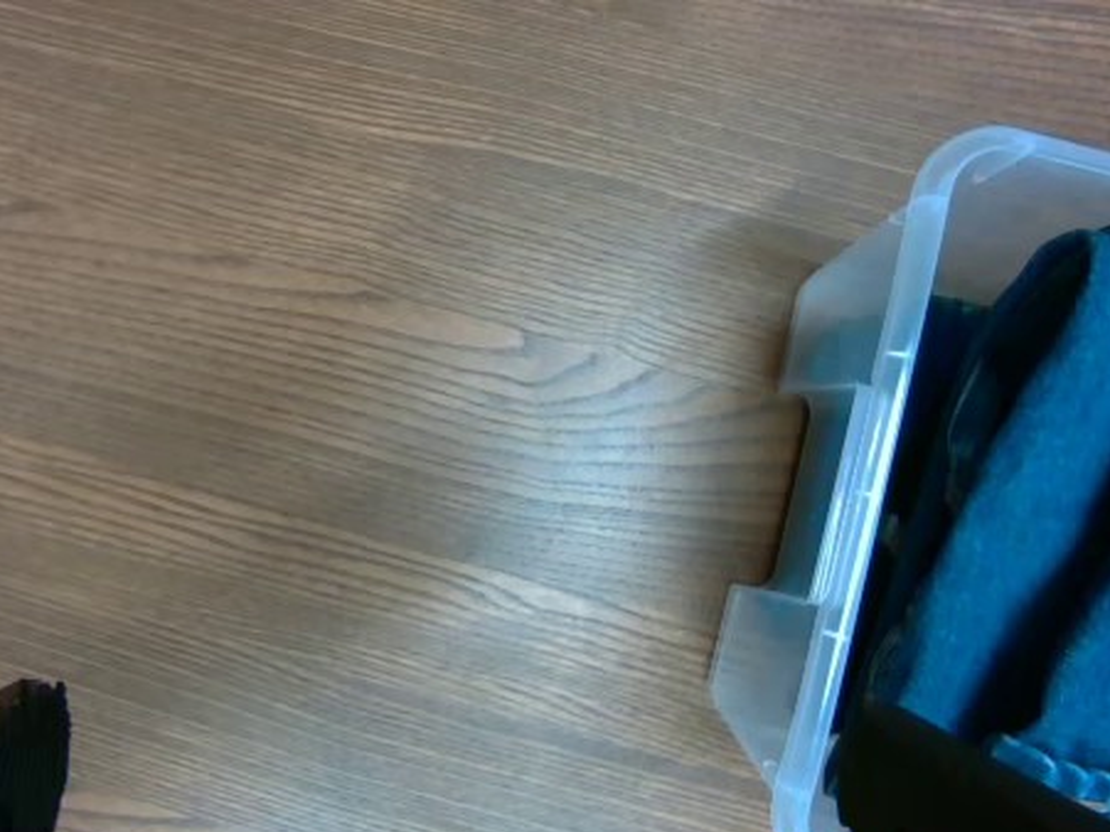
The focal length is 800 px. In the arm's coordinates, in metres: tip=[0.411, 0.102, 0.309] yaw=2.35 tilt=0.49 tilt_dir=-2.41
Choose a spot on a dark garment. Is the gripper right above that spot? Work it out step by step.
Dark garment: pixel (1054, 653)
Where the gripper would land: (430, 531)
Error right in the picture ≈ 0.214 m
Error up in the picture ≈ -0.028 m
Picture right, in the arm's axes = (cos(yaw), sin(yaw)) = (cos(2.35), sin(2.35)) = (-0.703, 0.711)
Picture up, in the arm's axes = (-sin(yaw), cos(yaw)) = (-0.711, -0.703)
Move = error right · picture right + error up · picture up = 0.214 · (-0.703, 0.711) + (-0.028) · (-0.711, -0.703) = (-0.131, 0.172) m
Target = tip + move = (0.411, 0.102) + (-0.131, 0.172) = (0.280, 0.274) m
Length of the move = √((-0.131)² + 0.172²) = 0.216 m
Lined up (within 0.02 m)? 0.216 ≥ 0.02, so no
